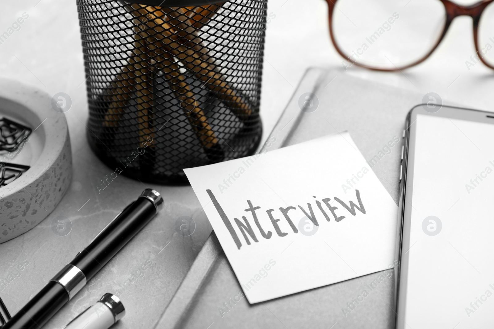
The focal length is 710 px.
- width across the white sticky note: 7.3 centimetres
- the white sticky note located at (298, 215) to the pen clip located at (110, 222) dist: 7.3 centimetres
